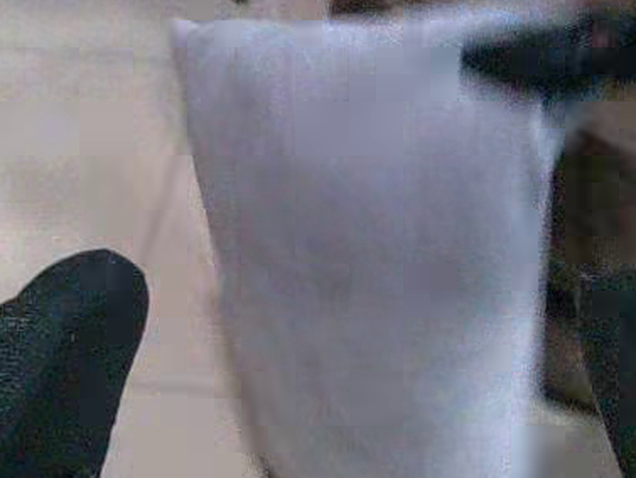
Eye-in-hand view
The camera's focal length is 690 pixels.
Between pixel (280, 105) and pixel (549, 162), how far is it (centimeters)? Just about 15 centimeters.
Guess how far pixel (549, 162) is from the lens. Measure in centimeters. That's 34 centimeters.
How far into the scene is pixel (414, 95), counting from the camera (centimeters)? 36 centimeters.
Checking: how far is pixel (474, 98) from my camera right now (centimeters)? 34 centimeters or so.
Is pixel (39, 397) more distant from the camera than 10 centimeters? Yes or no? No.
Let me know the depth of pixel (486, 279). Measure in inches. 15 inches from the camera.
